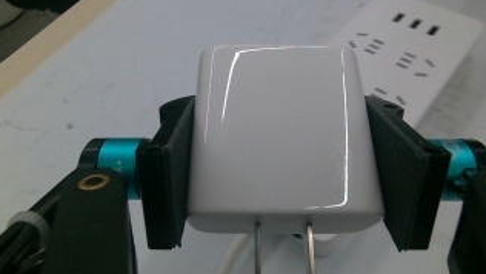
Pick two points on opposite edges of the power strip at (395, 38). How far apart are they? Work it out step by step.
True span ≈ 8.8 cm
Opposite edges: (359, 12), (449, 77)
Apparent span = sqrt((449 - 359)^2 + (77 - 12)^2) = 111 px
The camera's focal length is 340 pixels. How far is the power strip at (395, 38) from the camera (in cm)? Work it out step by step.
Distance from the camera = focal length * true span / apparent span = 340 * 8.8 / 111 = 27.0 cm
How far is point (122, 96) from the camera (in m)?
0.294
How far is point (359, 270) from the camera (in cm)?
18.9
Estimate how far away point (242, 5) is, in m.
0.350
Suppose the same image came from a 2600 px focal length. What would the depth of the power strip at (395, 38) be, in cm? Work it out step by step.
Distance from the camera = focal length * true span / apparent span = 2600 * 8.8 / 111 = 206.1 cm
